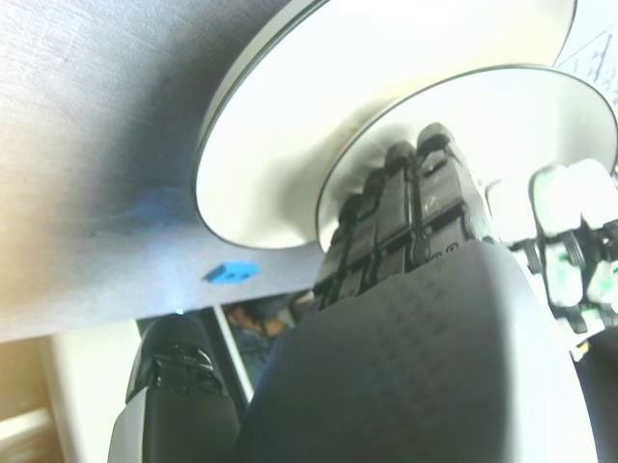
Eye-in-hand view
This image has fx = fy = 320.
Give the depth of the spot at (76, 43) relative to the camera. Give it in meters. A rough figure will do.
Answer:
around 0.08 m
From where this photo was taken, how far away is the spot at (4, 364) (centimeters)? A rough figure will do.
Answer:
around 50 cm
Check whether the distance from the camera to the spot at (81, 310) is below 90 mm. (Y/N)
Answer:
N
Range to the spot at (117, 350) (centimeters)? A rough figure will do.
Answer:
around 47 cm
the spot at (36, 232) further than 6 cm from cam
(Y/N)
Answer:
Y
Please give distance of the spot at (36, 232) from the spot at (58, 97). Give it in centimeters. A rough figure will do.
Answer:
around 8 cm
